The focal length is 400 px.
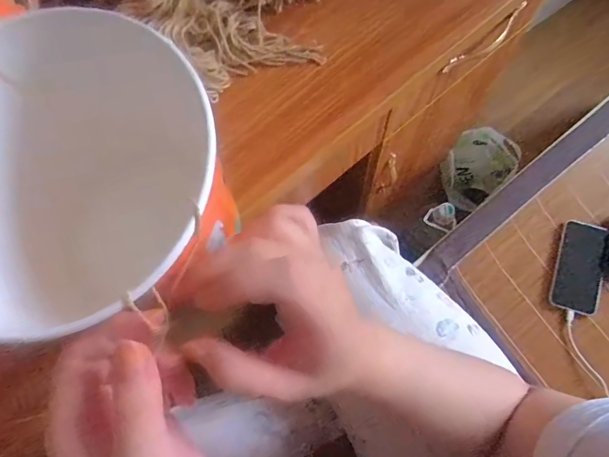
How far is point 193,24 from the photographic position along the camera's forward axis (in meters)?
0.34

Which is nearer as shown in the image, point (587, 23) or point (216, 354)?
point (216, 354)

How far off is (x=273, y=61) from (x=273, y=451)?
41.7 cm

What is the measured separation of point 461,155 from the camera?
0.99m

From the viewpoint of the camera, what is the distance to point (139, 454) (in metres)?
0.17

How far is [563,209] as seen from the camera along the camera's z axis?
0.69 m

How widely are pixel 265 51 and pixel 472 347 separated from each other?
0.37m

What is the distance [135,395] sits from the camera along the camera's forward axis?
0.17 m

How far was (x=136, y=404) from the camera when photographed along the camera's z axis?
6.86 inches

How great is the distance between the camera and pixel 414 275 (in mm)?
464

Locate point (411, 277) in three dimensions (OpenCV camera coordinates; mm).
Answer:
(124, 57, 460)

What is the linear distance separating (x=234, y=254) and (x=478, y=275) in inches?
23.54

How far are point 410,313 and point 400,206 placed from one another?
479 millimetres

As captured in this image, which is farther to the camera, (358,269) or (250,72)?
(358,269)

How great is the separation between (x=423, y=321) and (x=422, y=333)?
14mm

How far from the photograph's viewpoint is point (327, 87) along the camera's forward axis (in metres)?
0.36

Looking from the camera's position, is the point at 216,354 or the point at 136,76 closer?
the point at 216,354

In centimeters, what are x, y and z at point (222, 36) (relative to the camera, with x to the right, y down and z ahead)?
(-6.7, -15.9, 34.8)

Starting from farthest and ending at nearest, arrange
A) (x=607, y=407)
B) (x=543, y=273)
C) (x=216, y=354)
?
(x=543, y=273)
(x=607, y=407)
(x=216, y=354)

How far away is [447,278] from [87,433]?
1.793 ft

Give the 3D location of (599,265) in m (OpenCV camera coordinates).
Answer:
(0.479, 0.061, 0.633)

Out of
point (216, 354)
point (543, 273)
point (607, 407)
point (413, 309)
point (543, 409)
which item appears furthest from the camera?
point (543, 273)

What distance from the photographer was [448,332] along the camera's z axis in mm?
430
